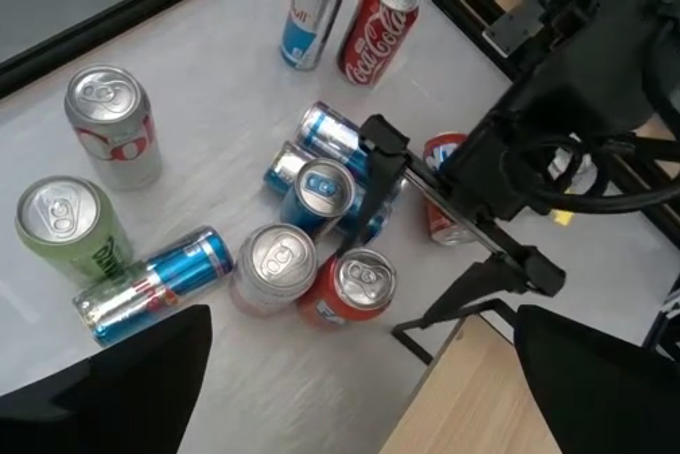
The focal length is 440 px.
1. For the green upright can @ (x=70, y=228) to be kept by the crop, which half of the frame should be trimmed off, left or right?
right
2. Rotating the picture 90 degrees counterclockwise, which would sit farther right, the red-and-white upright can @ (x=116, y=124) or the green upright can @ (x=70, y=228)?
the green upright can
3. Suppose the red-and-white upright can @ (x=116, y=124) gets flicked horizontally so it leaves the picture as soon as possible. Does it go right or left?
left
